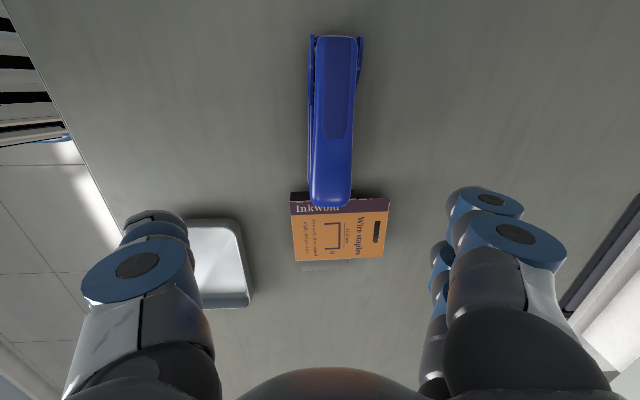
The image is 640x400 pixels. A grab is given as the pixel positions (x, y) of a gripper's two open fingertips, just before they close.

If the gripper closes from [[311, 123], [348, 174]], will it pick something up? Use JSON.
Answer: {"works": false, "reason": "too_narrow"}

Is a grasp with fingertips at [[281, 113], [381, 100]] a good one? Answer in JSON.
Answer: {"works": true}

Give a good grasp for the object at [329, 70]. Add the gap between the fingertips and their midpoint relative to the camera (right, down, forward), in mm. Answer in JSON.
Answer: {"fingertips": [[298, 122], [363, 125]], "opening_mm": 50, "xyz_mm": [9, -58, 176]}

